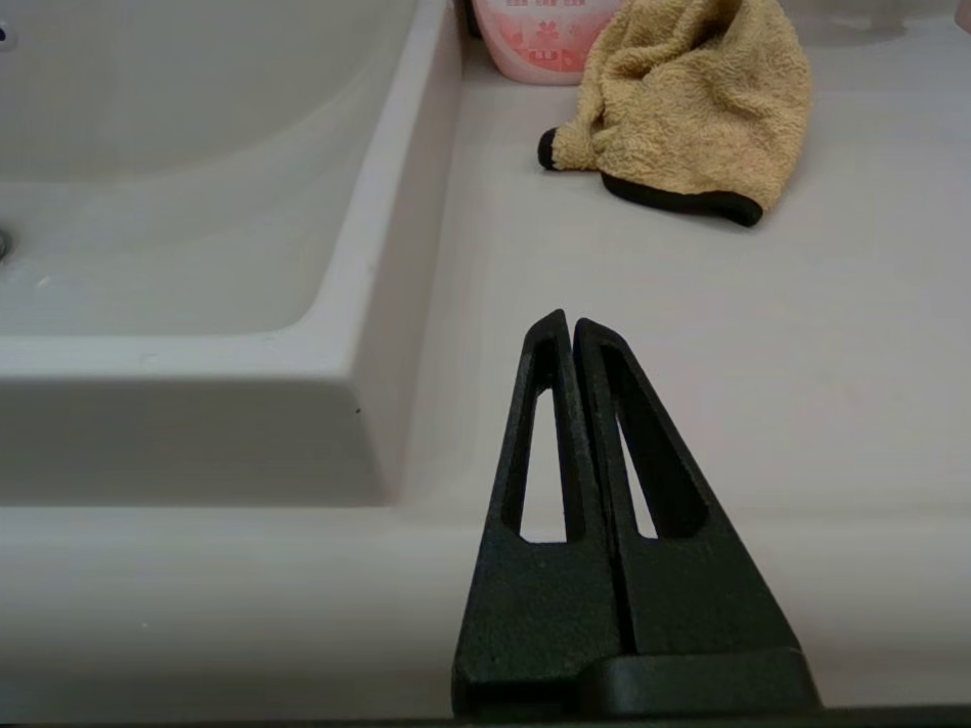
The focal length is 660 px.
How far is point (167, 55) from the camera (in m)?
0.401
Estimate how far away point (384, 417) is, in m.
0.193
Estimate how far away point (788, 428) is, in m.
0.224
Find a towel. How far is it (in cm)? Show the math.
Pixel: (688, 123)
Opposite edges: (584, 69), (806, 122)
Apparent size = sqrt((806 - 584)**2 + (122 - 69)**2) = 228 px
Real size ~ 11.8 cm
Distance from the camera = focal length * real size / apparent size = 660 * 11.8 / 228 = 34.2 cm
